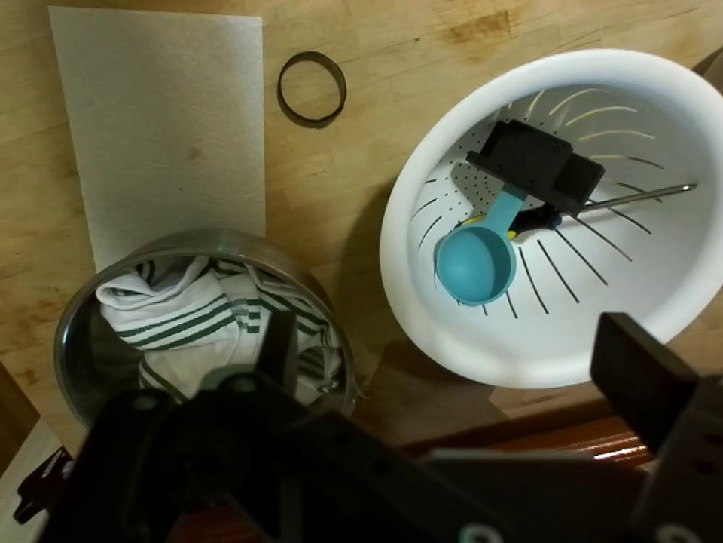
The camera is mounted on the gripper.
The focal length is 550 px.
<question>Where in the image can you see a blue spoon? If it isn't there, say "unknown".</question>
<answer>(475, 265)</answer>
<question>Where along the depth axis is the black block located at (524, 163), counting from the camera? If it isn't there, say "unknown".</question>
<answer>About 44.6 centimeters</answer>
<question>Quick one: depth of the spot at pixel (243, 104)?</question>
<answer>About 50.1 centimeters</answer>
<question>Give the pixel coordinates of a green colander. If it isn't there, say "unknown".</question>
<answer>unknown</answer>
